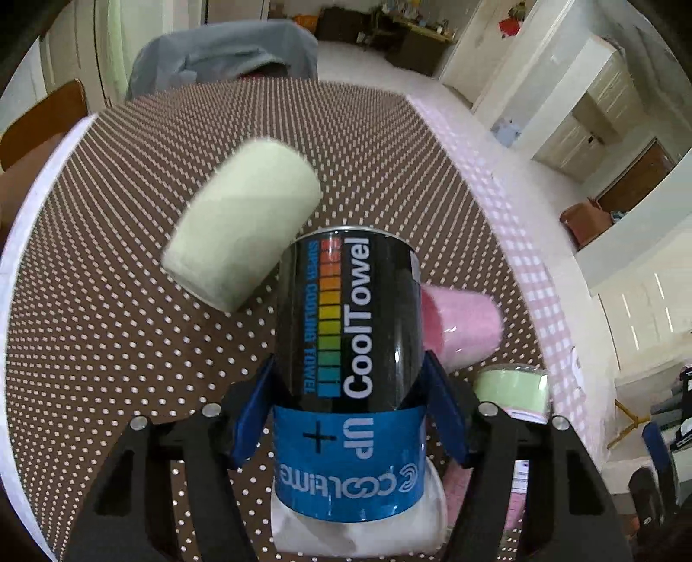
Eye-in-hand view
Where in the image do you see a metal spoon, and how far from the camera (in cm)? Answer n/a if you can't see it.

n/a

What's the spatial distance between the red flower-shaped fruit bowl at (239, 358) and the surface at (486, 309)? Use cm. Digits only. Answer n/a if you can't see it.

n/a

